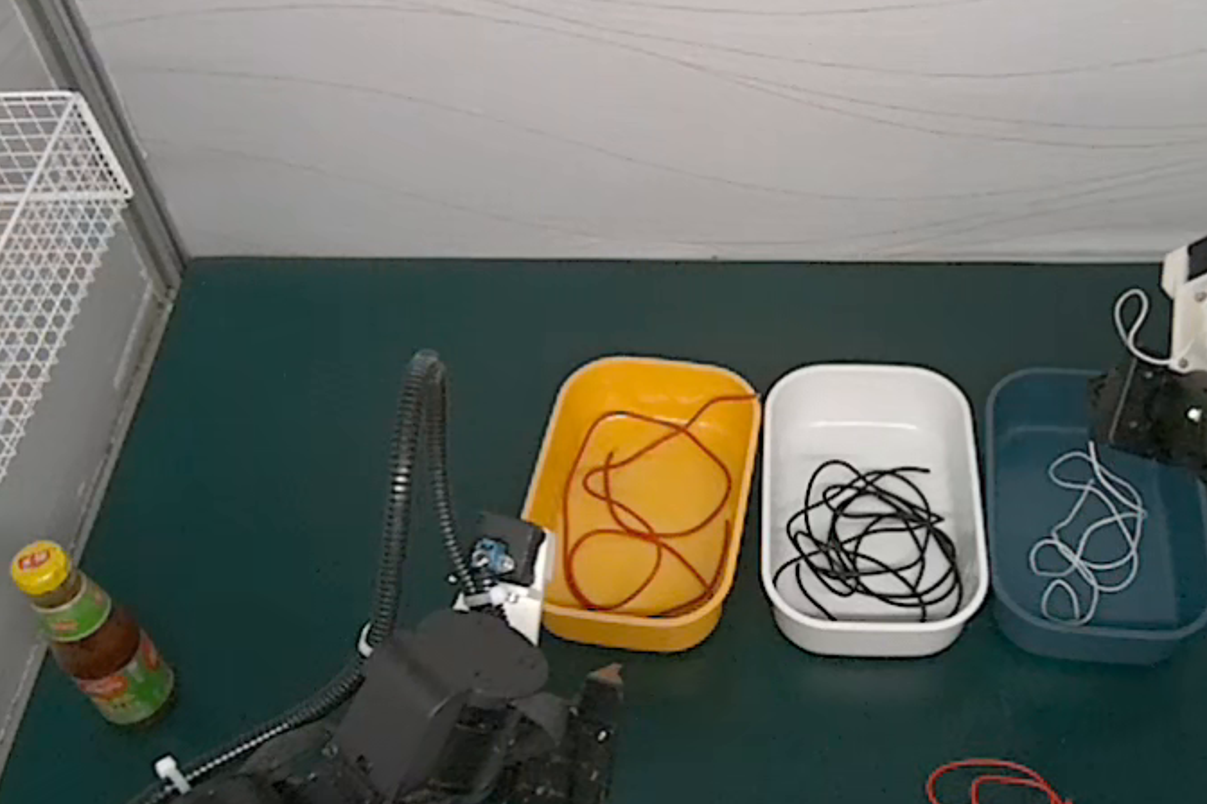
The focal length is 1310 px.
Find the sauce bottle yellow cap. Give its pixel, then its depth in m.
(101, 648), 0.853 m
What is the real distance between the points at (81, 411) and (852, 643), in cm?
69.4
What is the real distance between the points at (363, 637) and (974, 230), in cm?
83.9
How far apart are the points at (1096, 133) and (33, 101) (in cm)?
81.5
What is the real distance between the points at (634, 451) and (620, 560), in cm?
10.5
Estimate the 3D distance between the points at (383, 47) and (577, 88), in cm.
16.1
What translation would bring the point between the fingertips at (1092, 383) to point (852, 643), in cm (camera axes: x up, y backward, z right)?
-19.4, -6.5, -16.3
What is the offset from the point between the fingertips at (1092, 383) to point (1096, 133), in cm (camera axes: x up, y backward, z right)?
21.8, -22.9, 6.3
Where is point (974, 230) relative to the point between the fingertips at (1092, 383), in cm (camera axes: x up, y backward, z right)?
14.4, -32.3, -2.7
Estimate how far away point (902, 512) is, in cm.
105.8
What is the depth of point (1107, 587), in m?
1.005
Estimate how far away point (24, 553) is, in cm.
80.6
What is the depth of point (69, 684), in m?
0.880
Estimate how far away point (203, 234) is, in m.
1.223
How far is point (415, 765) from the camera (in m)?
0.507
